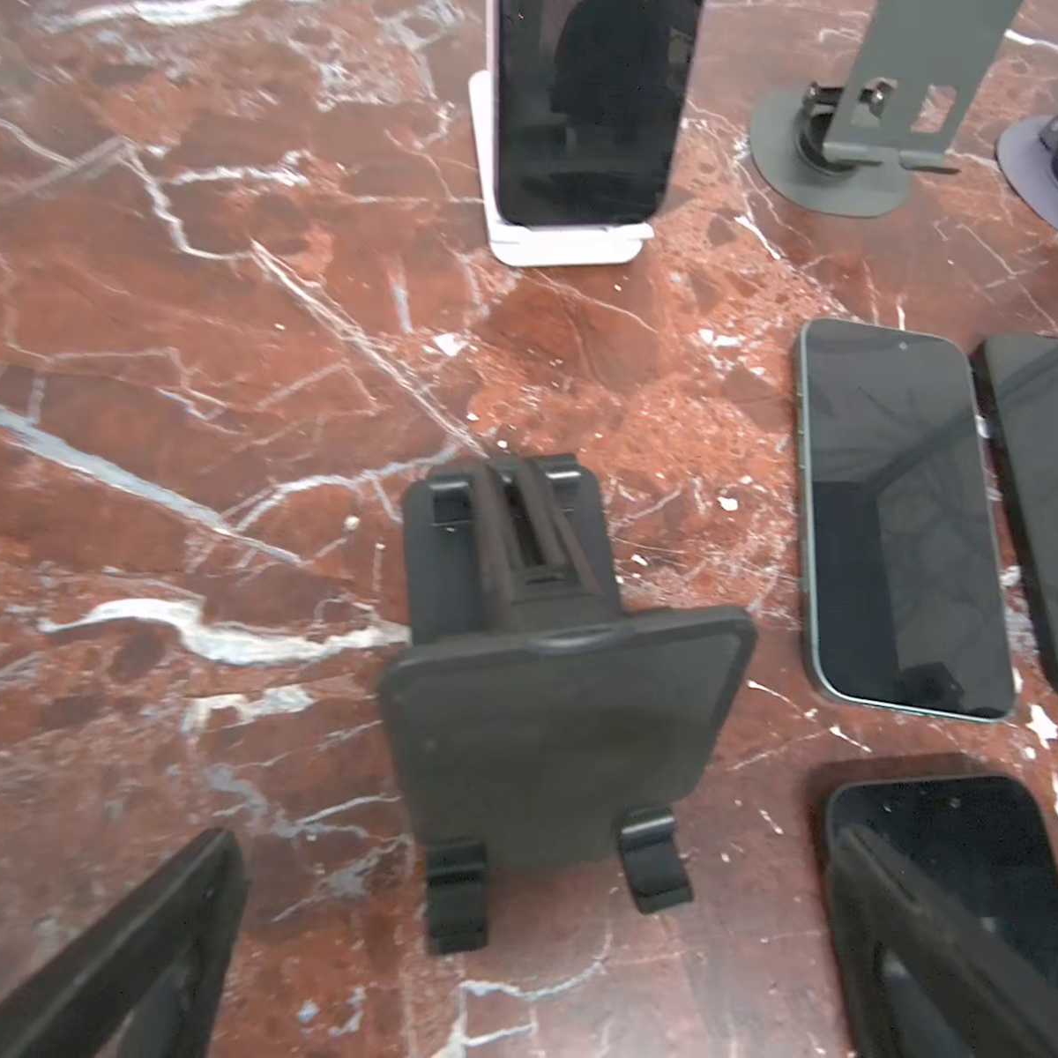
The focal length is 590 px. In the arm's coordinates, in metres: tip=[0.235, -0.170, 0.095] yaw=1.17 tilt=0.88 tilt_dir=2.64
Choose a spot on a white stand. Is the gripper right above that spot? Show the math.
White stand: at (582, 244)
Going straight down, the gripper lands at: (504, 849)
Offset right in the picture ≈ 0.033 m
Offset up in the picture ≈ 0.210 m
Picture right, in the arm's axes = (cos(yaw), sin(yaw)) = (cos(1.17), sin(1.17)) = (0.390, 0.921)
Picture up, in the arm's axes = (-sin(yaw), cos(yaw)) = (-0.921, 0.390)
Move = offset right × picture right + offset up × picture up = 0.033 × (0.390, 0.921) + 0.210 × (-0.921, 0.390) = (-0.181, 0.112) m
Target = tip + move = (0.235, -0.170) + (-0.181, 0.112) = (0.054, -0.058) m
Distance to move = √((-0.181)² + 0.112²) = 0.213 m
Lined up (within 0.02 m)? 0.213 ≥ 0.02, so no
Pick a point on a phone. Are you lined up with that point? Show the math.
Phone: at (905, 629)
Going straight down, the gripper lands at: (504, 849)
Offset right in the picture ≈ 0.143 m
Offset up in the picture ≈ 0.060 m
Picture right, in the arm's axes = (cos(yaw), sin(yaw)) = (cos(1.17), sin(1.17)) = (0.390, 0.921)
Picture up, in the arm's axes = (-sin(yaw), cos(yaw)) = (-0.921, 0.390)
Move = offset right × picture right + offset up × picture up = 0.143 × (0.390, 0.921) + 0.060 × (-0.921, 0.390) = (0.001, 0.155) m
Target = tip + move = (0.235, -0.170) + (0.001, 0.155) = (0.236, -0.015) m
Distance to move = √(0.001² + 0.155²) = 0.155 m
Lined up (within 0.02 m)? 0.155 ≥ 0.02, so no
